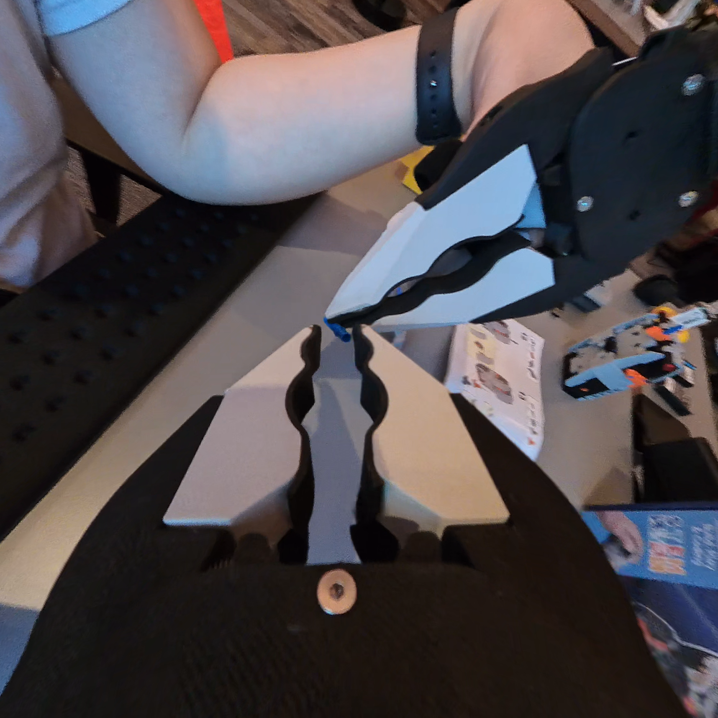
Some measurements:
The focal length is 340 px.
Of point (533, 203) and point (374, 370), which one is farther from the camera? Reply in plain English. Looks like point (533, 203).
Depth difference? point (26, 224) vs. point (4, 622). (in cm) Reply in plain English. The gap is 6.1 centimeters.
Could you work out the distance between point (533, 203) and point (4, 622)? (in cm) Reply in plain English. I get 34.2 centimeters.
